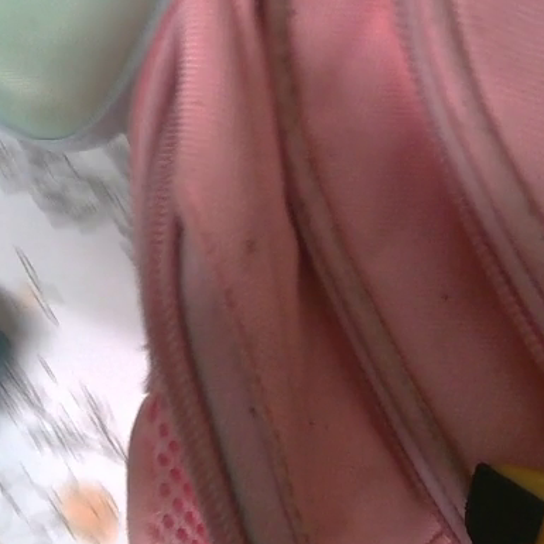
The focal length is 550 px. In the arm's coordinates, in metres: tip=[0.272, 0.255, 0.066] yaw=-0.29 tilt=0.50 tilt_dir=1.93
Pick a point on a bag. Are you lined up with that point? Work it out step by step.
Bag: at (399, 229)
Where the gripper would land: (197, 495)
Offset right in the image: about 0.033 m
Offset up in the image: about 0.044 m
Image right, in the arm's axes = (cos(yaw), sin(yaw)) = (cos(-0.29), sin(-0.29)) = (0.958, -0.286)
Image up, in the arm's axes = (-sin(yaw), cos(yaw)) = (0.286, 0.958)
Move = offset right * image right + offset up * image up = 0.033 * (0.958, -0.286) + 0.044 * (0.286, 0.958) = (0.044, 0.033) m
New position = tip + move = (0.272, 0.255) + (0.044, 0.033) = (0.316, 0.288) m
Distance to move = sqrt(0.044^2 + 0.033^2) = 0.055 m
Lined up (within 0.02 m)? 0.055 >= 0.02, so no
